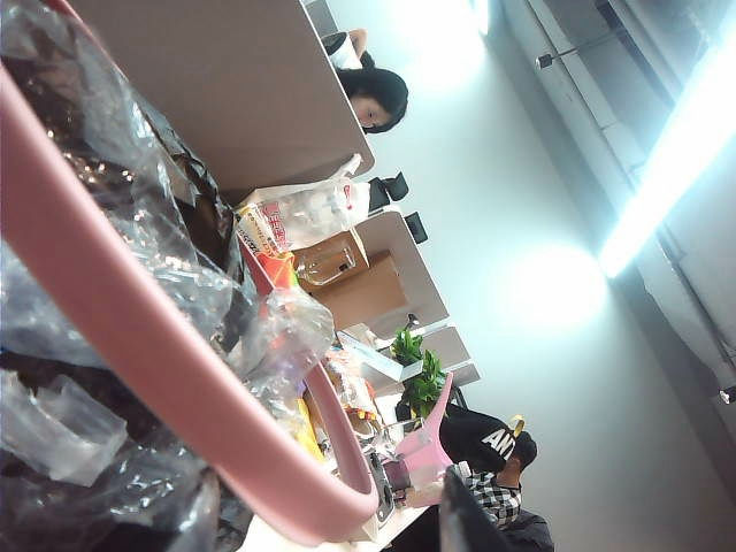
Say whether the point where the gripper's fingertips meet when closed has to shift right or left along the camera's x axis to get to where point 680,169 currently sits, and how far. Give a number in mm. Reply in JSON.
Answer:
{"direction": "right", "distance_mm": 1874}

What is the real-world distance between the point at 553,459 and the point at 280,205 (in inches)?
171.61

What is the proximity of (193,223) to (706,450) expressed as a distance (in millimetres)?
5323

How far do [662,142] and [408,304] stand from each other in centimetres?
241.9

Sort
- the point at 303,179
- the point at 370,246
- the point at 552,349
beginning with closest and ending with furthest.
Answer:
1. the point at 303,179
2. the point at 370,246
3. the point at 552,349

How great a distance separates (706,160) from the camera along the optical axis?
115.51 inches

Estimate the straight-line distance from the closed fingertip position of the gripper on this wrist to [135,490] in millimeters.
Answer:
93

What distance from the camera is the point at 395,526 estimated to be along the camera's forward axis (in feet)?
4.405

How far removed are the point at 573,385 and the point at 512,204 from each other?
1.794 metres

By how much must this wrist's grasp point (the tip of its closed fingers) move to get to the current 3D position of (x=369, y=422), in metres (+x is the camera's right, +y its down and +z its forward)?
(-0.007, 0.256, 0.961)

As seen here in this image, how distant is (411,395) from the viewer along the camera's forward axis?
5.120 feet

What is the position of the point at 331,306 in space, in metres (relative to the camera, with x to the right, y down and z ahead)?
(-0.121, 0.076, 1.364)

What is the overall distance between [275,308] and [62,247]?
0.143 metres

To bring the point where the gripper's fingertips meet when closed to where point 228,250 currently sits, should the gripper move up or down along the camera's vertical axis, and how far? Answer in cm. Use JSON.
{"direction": "up", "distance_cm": 5.4}

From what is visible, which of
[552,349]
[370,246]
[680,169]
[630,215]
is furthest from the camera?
[552,349]

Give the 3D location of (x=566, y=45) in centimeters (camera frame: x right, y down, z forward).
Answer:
(166.3, -205.0, 463.5)

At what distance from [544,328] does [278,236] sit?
4.289 metres

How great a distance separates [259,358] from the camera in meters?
0.232

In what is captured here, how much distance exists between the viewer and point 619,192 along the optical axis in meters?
4.600

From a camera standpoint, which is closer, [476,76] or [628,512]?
[628,512]

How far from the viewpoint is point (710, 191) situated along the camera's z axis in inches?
121.87

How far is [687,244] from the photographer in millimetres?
3636

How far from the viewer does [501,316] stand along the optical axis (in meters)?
4.870

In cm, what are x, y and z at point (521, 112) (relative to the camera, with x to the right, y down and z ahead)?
(146.4, -168.8, 534.2)

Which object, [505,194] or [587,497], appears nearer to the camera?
[587,497]

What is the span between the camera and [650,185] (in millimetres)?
3663

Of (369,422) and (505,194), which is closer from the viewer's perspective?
(369,422)
